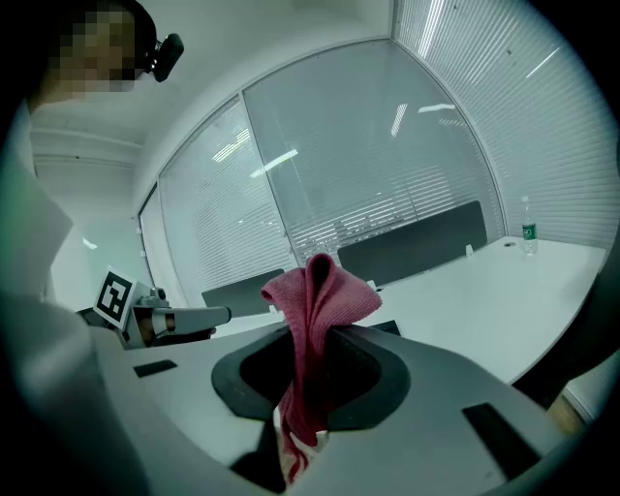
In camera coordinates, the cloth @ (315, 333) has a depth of 9 centimetres.
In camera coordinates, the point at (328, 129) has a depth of 66 centimetres.
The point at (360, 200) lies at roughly 68 centimetres from the camera.
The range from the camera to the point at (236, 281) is 92 centimetres.
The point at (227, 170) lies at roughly 84 centimetres from the camera.
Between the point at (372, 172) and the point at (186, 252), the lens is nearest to the point at (372, 172).
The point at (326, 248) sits 75 centimetres from the camera.
